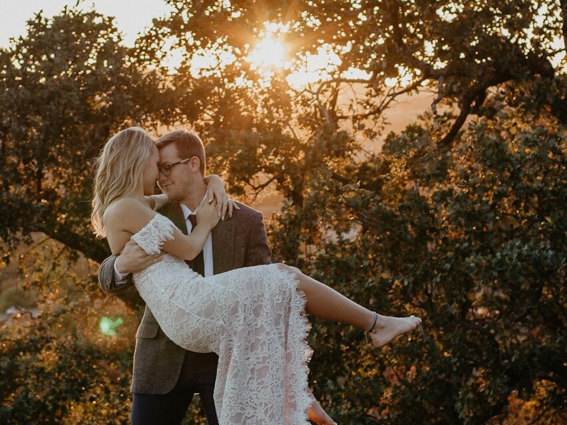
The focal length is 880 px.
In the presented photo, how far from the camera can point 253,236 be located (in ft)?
14.0

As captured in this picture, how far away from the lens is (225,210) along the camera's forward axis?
13.7ft

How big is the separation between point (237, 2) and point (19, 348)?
6301mm

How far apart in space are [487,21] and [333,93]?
79.3 inches

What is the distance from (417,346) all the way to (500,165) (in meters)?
1.63

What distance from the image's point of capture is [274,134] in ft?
32.1

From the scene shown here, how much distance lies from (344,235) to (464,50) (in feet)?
9.55

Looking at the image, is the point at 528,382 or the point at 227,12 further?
the point at 227,12

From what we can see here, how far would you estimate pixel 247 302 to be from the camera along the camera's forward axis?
3953 mm

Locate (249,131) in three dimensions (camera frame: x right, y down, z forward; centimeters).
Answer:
(-39, -93, 1007)

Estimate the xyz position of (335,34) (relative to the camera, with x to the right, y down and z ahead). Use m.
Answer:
(0.60, -2.09, 10.43)

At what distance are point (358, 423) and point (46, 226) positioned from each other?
5.78 metres

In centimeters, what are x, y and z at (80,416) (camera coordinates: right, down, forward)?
(-268, 269, 1143)

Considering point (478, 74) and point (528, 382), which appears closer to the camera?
point (528, 382)

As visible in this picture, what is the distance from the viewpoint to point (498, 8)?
980cm

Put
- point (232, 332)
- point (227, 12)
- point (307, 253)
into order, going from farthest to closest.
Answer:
point (227, 12)
point (307, 253)
point (232, 332)

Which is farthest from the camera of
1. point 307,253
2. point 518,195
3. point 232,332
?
point 307,253

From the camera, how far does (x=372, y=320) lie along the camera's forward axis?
445 cm

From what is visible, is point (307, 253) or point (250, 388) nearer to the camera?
point (250, 388)

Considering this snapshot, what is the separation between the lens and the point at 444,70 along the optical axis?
399 inches

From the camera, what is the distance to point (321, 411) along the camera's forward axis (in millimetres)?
4322

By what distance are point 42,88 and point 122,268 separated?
283 inches

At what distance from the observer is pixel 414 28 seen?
10101mm
